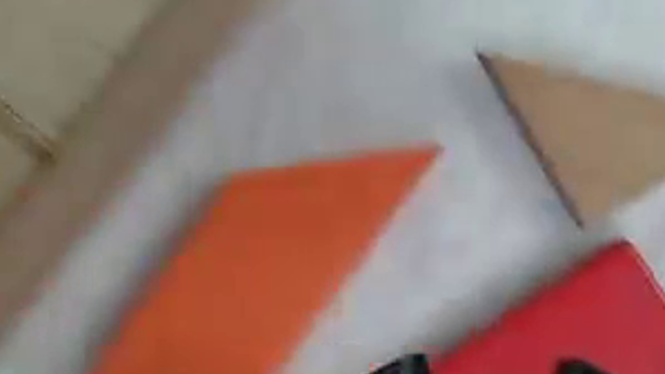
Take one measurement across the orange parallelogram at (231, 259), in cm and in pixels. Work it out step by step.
Actual size ≈ 2.9 cm
Opposite edges: (186, 226), (314, 321)
Size in pixels = √((314 − 186)² + (321 − 226)²) = 159 px
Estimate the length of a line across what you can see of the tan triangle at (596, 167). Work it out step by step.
Actual size ≈ 2.6 cm
Opposite edges: (582, 223), (618, 83)
Size in pixels = √((618 − 582)² + (223 − 83)²) = 145 px
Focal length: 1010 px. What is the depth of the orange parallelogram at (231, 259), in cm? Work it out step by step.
Depth = focal length × actual size / size in pixels = 1010 × 2.9 / 159 = 18.4 cm
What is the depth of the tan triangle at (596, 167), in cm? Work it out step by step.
Depth = focal length × actual size / size in pixels = 1010 × 2.6 / 145 = 18.1 cm
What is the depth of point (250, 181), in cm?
18.0
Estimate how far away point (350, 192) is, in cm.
18.1
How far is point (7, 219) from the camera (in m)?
0.18
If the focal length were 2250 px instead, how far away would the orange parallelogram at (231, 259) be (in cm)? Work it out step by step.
Depth = focal length × actual size / size in pixels = 2250 × 2.9 / 159 = 41.0 cm
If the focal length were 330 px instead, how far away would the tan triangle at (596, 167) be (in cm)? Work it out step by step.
Depth = focal length × actual size / size in pixels = 330 × 2.6 / 145 = 5.9 cm
